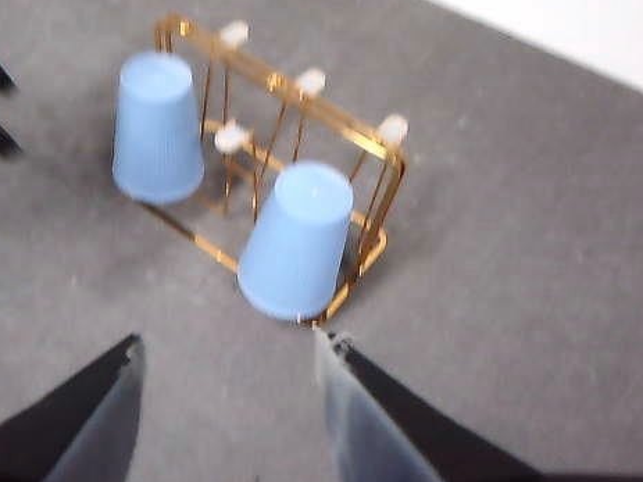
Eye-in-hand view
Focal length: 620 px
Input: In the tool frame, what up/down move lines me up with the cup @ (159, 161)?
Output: down by 2.4 inches
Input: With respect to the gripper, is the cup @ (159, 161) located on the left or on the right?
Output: left
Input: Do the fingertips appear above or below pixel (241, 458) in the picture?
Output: above
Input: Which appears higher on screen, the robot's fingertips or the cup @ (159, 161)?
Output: the cup @ (159, 161)
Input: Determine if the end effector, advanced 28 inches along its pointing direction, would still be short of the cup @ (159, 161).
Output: no
